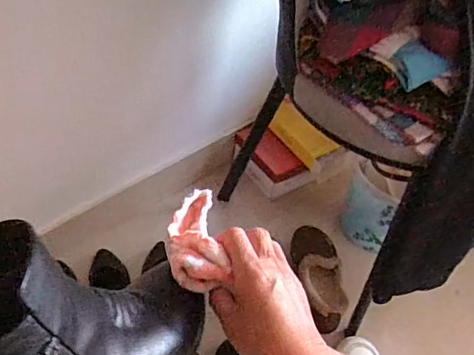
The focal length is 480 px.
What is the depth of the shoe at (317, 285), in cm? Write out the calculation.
Edge pixels: (295, 229), (337, 329)
True size parallel to the image plane: about 22.1 cm
Size in pixels = sqrt((337 - 295)^2 + (329 - 229)^2) = 108 px
Depth = focal length * true size / size in pixels = 480 * 22.1 / 108 = 98.2 cm
